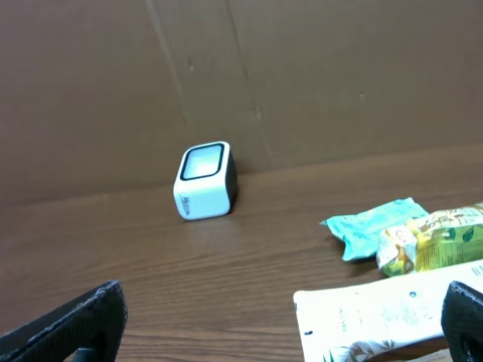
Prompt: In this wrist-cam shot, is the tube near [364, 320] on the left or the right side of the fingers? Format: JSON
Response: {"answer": "right"}

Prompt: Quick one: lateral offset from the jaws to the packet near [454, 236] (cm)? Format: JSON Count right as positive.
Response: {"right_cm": 15.8}

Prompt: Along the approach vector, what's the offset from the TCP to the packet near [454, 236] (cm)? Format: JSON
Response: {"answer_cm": 18.2}

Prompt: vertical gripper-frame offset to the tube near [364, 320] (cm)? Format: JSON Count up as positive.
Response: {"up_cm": -14.1}

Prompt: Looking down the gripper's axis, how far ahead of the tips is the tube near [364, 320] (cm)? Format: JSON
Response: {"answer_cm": 12.0}

